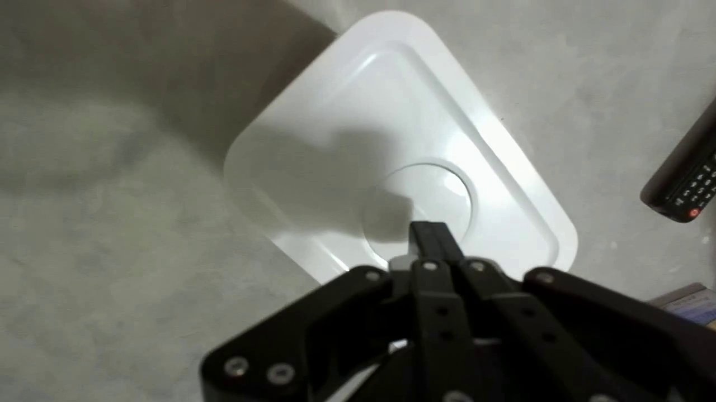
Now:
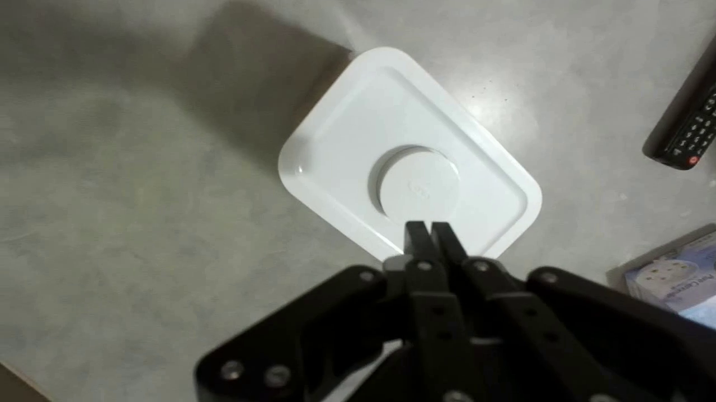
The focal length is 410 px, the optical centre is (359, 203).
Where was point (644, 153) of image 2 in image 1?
[642, 199]
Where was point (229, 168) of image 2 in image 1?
[155, 160]
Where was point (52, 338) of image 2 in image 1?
out of view
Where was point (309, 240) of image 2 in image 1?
[250, 261]
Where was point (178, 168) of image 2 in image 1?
[86, 152]
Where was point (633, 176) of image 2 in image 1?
[627, 223]
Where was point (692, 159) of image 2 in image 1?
[693, 212]
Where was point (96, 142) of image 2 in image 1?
out of view
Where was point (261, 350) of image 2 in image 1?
on the gripper
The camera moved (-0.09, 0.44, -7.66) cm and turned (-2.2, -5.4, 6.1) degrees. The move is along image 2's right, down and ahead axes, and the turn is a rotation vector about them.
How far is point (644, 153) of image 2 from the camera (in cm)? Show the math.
Match in image 1: (642, 199)
Lens distortion: small
Without the rotation = (642, 199) rotated by (2.2, 5.4, -6.1) degrees = (701, 148)
Disparity in x = 701 - 644 = 57 px
Pixels from centre = 701 - 359 = 342 px
Depth = (focal length * move right - pixels from centre * move ahead) / disparity = (410 * (-0.09) - 342 * (-7.66)) / 57 = (-36.9 - (-2619.72)) / 57 = 2582.82 / 57 = 45.3 cm
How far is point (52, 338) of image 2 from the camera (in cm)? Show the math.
Match in image 1: out of view, so can't triangulate
Depth ~ 45.2 cm
